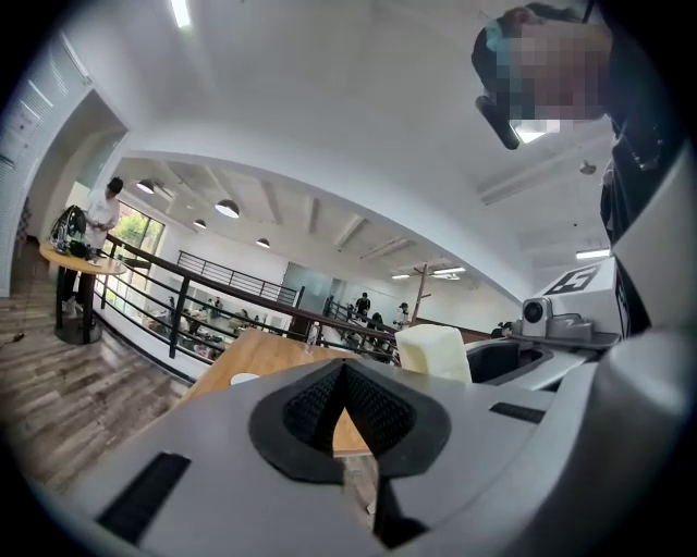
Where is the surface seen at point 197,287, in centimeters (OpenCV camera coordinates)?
(-691.8, 39.7, 615.7)

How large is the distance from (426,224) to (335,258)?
554.9 centimetres

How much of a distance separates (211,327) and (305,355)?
935 mm

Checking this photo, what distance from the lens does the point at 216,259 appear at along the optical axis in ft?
19.642

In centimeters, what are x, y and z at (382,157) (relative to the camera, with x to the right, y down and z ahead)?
(44.3, -146.6, 168.0)

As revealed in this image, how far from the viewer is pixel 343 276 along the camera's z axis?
711.2 cm

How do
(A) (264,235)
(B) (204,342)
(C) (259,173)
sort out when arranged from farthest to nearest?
(A) (264,235) → (C) (259,173) → (B) (204,342)

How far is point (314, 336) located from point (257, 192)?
5000mm

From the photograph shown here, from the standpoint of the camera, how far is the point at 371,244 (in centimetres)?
594.5

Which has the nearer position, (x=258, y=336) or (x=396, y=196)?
(x=258, y=336)

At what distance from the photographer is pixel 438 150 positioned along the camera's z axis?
1751 millimetres

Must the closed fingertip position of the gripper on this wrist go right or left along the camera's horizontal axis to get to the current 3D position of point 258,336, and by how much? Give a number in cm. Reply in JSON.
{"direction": "left", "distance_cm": 61.0}

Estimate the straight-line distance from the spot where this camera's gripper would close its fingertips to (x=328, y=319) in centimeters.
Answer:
139.5

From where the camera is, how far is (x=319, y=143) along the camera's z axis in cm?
148.8

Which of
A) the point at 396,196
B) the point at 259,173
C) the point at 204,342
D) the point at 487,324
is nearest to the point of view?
the point at 204,342

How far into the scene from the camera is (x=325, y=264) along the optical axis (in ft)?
22.898

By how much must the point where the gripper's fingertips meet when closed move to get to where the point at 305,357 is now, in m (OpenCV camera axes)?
(-0.268, 0.452, 0.878)

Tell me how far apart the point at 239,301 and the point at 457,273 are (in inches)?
326.42

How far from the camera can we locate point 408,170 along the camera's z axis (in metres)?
1.766

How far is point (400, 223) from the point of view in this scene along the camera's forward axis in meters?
1.616

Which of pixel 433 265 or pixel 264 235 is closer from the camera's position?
pixel 433 265

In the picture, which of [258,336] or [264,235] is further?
[264,235]

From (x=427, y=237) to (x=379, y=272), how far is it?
5.627 m

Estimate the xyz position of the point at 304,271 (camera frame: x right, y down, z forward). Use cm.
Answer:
(-183.4, -34.8, 714.7)

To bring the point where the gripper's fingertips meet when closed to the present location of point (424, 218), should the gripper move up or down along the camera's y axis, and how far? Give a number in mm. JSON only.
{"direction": "up", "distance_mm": 762}

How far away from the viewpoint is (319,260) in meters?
6.942

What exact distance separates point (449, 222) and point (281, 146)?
2158 millimetres
